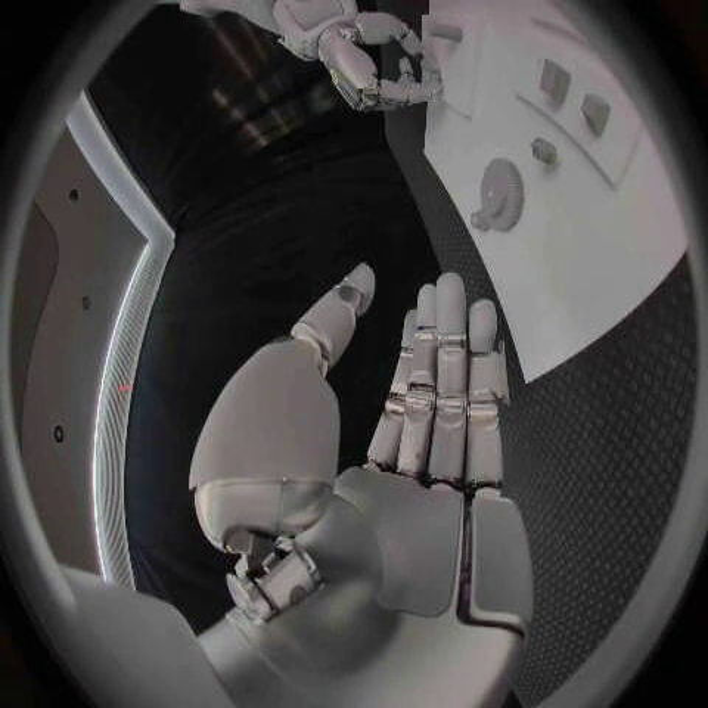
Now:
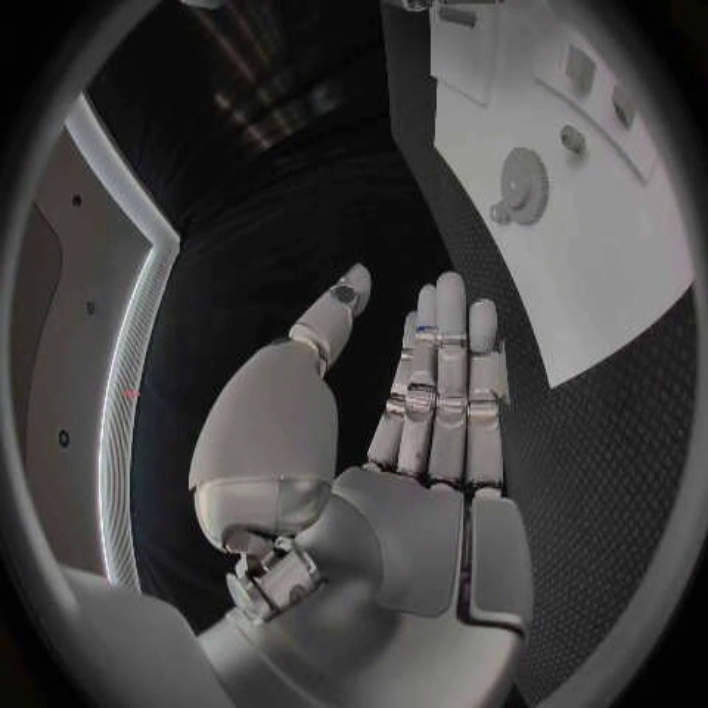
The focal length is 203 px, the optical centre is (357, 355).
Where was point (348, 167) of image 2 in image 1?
[343, 167]
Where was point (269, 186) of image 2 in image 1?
[264, 184]
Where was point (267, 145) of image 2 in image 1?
[265, 142]
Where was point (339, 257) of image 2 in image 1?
[334, 256]
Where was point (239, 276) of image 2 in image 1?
[234, 274]
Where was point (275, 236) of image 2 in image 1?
[270, 235]
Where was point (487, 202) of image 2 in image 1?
[468, 210]
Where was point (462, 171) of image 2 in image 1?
[448, 178]
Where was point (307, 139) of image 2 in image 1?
[303, 138]
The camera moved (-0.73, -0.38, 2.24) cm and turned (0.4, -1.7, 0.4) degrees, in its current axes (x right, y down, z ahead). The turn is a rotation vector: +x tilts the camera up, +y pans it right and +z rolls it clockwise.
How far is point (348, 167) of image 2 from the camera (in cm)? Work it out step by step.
In image 1: (343, 167)
Lens distortion: too large to triangulate
Depth by eye ≈ 117.0 cm
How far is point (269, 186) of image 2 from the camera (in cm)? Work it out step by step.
In image 1: (264, 184)
Lens distortion: too large to triangulate
Depth by eye ≈ 130.3 cm
